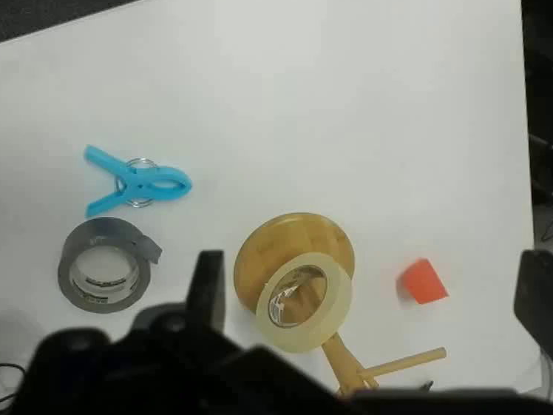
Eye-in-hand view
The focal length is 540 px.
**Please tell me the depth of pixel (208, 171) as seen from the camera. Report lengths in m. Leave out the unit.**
0.65

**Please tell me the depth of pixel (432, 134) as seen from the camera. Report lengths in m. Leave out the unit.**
0.70

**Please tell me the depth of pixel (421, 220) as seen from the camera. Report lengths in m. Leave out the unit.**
0.75

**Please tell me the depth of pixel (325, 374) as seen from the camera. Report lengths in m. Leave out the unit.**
0.83

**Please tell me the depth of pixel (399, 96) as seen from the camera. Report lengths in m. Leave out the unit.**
0.67

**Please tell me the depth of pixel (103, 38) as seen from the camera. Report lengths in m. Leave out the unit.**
0.56

